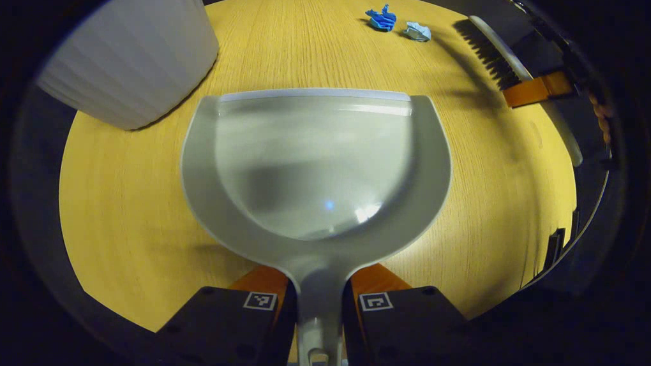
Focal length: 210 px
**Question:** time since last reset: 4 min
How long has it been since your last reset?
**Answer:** 4 minutes

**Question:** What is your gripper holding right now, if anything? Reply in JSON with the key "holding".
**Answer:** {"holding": "dustpan"}

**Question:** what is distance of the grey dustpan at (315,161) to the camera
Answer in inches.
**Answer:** 6.4 inches

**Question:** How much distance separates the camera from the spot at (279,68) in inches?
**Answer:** 7.5 inches

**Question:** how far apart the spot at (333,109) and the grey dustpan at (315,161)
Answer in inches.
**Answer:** 2.1 inches

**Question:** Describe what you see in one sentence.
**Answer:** A gripper holds a grey dustpan over a yellowish wood-grain table, with a white container, two crumpled blue pieces and a dark-bristled brush around it.

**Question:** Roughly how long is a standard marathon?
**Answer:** A standard marathon is about 42.2 kilometres long.

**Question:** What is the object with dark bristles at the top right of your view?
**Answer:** A brush

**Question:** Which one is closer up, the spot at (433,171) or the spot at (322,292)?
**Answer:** the spot at (322,292)

